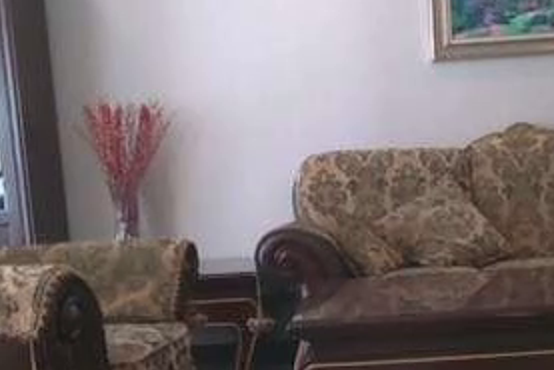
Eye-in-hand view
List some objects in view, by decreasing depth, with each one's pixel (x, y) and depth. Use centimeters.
1. vase with red flowers: [125, 139], 361.2 cm
2. throw pillow: [441, 227], 319.3 cm

